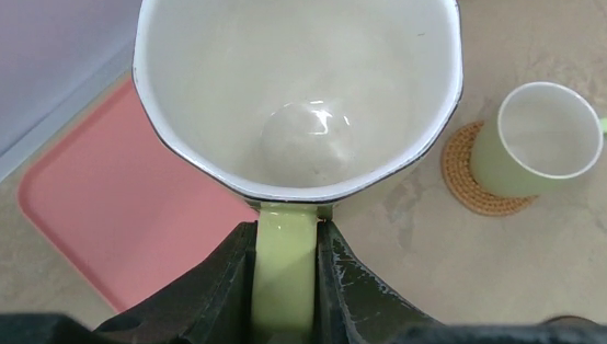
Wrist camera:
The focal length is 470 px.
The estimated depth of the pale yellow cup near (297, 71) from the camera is 15.8 cm.
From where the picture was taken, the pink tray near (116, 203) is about 44.9 cm away.
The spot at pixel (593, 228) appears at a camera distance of 44.3 cm.
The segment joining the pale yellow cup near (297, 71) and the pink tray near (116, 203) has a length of 34.5 cm.
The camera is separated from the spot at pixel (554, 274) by 43.1 cm.
